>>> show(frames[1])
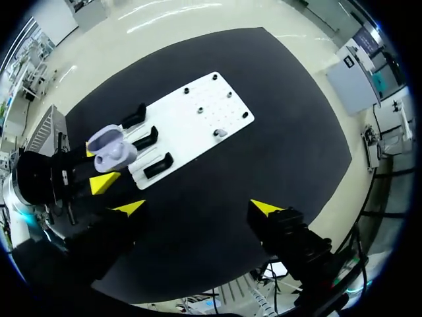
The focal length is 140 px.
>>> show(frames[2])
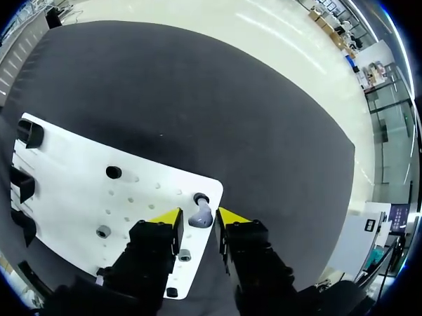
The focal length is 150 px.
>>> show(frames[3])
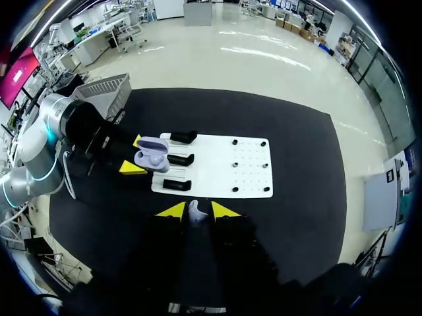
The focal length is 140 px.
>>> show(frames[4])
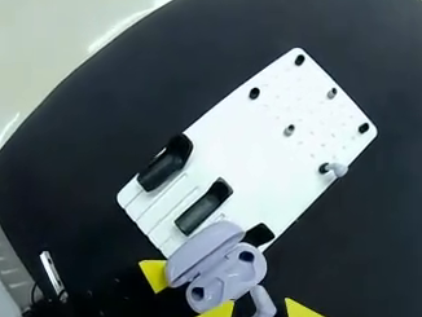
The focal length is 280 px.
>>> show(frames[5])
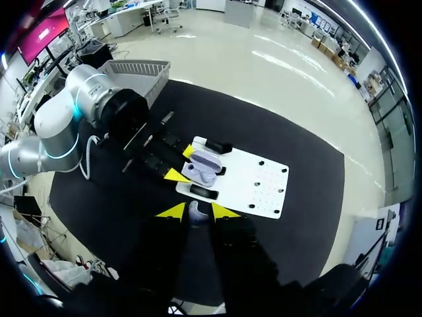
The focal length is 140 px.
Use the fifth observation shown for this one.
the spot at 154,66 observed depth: 42.1cm
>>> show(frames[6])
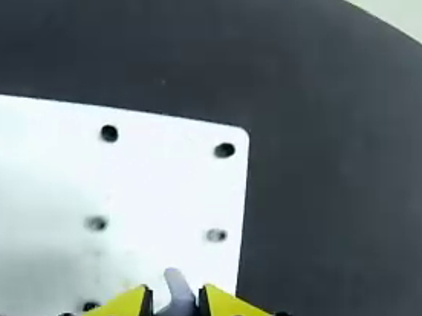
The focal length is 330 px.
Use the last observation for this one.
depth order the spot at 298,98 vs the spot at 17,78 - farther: The spot at 298,98
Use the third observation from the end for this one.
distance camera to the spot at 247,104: 31.8cm
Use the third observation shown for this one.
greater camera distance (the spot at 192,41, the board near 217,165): The spot at 192,41
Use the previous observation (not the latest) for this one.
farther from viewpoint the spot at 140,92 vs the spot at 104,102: The spot at 140,92
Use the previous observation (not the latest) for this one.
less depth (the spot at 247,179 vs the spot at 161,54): The spot at 247,179
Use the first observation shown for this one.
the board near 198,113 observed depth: 29.4cm
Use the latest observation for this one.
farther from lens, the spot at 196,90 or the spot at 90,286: The spot at 196,90
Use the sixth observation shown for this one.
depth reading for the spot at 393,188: 28.9cm
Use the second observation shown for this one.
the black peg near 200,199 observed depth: 11.9cm
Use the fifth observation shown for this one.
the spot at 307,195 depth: 34.3cm
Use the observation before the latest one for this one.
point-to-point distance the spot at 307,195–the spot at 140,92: 67.7cm
